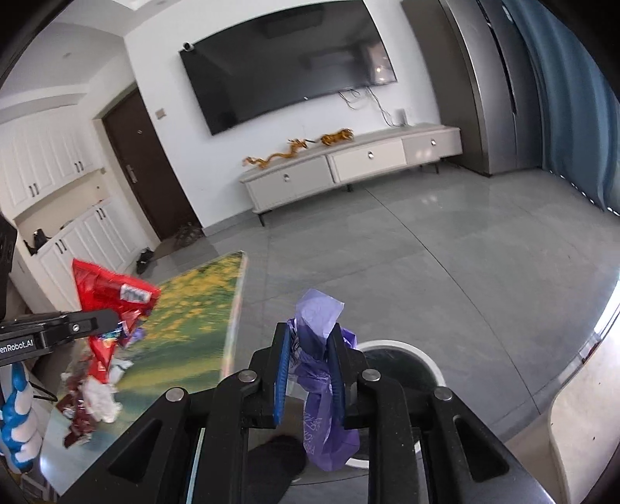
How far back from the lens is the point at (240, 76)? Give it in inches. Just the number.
51.8
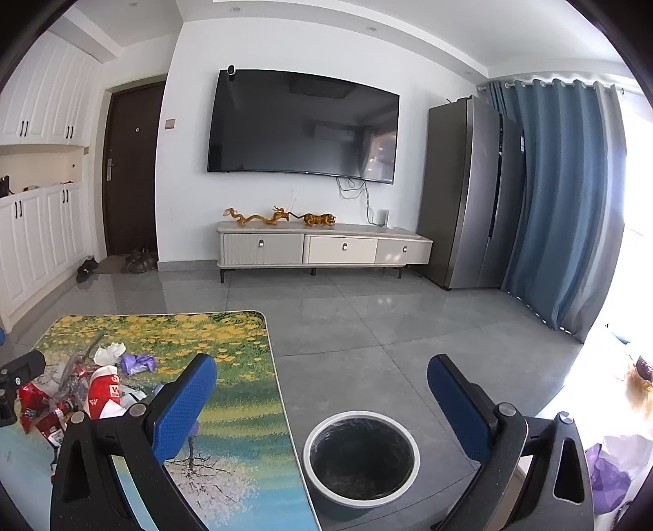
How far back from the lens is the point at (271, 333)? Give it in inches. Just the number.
50.4
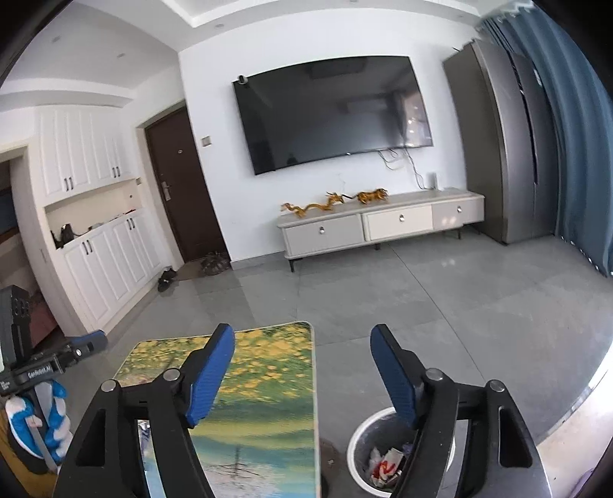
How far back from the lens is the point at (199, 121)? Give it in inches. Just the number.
66.7
